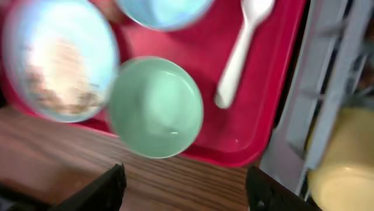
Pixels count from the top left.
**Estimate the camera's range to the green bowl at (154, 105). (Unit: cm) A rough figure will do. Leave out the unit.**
27

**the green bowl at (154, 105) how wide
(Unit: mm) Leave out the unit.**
119

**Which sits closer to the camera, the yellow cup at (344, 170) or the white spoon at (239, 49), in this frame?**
yellow cup

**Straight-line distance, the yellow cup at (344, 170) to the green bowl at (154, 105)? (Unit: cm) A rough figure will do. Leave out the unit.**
21

